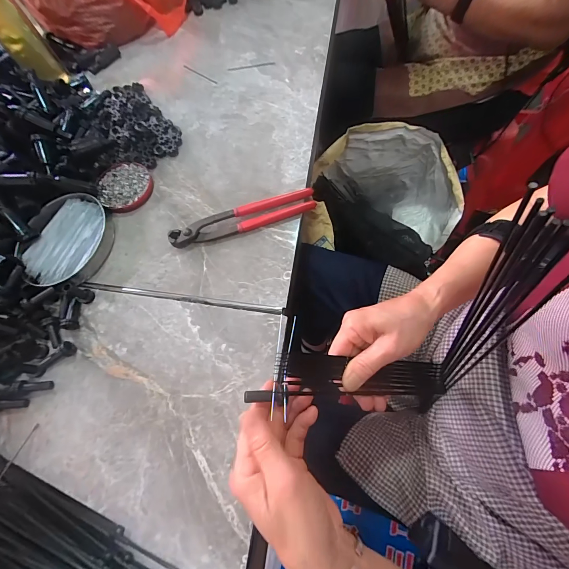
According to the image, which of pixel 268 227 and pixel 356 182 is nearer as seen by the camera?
pixel 268 227

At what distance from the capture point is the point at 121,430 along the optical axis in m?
0.337

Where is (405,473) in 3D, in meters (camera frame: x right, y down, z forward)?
(0.165, 0.254, 0.413)

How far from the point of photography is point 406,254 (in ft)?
1.763

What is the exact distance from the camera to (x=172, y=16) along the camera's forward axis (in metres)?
0.560

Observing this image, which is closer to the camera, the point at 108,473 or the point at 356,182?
the point at 108,473

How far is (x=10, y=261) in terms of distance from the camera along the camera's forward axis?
378 millimetres

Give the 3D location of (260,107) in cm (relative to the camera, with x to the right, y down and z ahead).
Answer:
(-3.9, -29.5, 49.4)

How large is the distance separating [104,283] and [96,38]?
483mm

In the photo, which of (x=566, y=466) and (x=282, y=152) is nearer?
(x=566, y=466)

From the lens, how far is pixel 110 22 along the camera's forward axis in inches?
21.34

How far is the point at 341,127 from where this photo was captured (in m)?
0.862

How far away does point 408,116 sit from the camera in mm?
713

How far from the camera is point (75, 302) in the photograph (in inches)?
15.41

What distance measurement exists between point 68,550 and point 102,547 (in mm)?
28

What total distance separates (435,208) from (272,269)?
498mm

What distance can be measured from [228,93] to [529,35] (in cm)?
52.3

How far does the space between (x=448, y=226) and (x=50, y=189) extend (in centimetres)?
66.3

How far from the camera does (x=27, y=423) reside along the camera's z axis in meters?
0.345

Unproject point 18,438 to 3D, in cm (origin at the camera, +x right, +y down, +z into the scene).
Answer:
(-29.0, 16.7, 34.1)

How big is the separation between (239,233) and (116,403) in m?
0.247

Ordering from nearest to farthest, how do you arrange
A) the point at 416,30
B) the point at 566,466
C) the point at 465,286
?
the point at 566,466 < the point at 465,286 < the point at 416,30

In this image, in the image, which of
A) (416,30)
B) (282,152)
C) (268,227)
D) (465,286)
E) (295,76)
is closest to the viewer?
(465,286)
